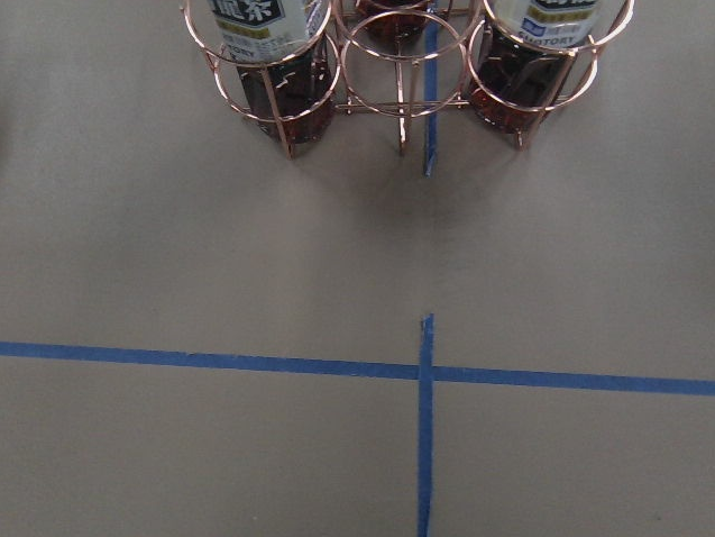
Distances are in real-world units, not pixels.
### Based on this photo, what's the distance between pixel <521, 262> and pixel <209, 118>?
Around 0.266 m.

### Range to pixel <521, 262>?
Around 0.376 m.

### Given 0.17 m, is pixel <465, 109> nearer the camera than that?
No.

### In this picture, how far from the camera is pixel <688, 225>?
Around 0.377 m.

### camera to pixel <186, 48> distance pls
Around 0.437 m.

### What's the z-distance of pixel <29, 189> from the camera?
Around 0.408 m.

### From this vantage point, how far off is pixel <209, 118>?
Around 0.418 m.

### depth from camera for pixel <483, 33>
Around 0.359 m.

